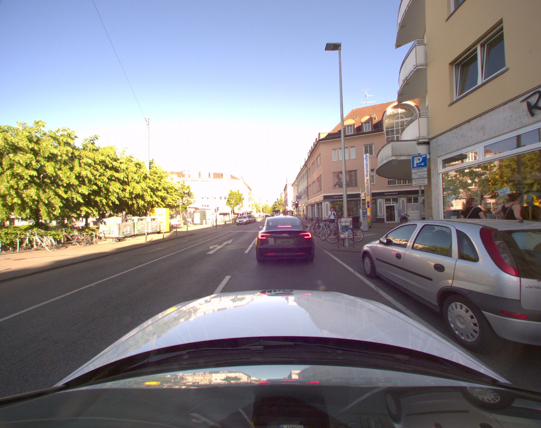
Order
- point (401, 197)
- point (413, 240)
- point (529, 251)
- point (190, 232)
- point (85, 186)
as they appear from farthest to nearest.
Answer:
point (401, 197) > point (190, 232) > point (85, 186) > point (413, 240) > point (529, 251)

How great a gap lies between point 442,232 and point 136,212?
20742 mm

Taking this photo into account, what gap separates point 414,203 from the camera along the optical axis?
23.8 meters

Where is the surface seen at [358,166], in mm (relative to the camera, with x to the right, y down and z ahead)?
(10736, -5772, 25799)

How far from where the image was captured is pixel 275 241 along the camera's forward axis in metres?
5.88

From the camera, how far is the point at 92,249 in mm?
10780

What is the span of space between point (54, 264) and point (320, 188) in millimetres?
26579

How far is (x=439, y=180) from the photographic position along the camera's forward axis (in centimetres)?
819

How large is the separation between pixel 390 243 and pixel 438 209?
6.28m

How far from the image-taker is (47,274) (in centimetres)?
625

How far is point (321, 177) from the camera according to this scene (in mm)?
28170

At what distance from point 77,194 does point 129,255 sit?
21.4ft

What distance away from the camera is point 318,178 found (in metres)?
29.8

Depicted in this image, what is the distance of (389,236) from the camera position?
13.2 ft

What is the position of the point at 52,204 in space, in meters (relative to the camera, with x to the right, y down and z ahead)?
(-11.85, -0.44, 10.81)

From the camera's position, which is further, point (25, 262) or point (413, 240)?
point (25, 262)

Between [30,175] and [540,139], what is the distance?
19.1 meters

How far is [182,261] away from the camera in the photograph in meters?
6.95

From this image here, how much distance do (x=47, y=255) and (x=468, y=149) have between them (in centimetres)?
1750

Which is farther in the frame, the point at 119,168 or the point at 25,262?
the point at 119,168

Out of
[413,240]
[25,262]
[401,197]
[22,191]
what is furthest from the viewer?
[401,197]

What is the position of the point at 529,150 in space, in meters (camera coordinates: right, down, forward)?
(6.64, -1.60, 5.27)

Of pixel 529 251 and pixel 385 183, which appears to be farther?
pixel 385 183
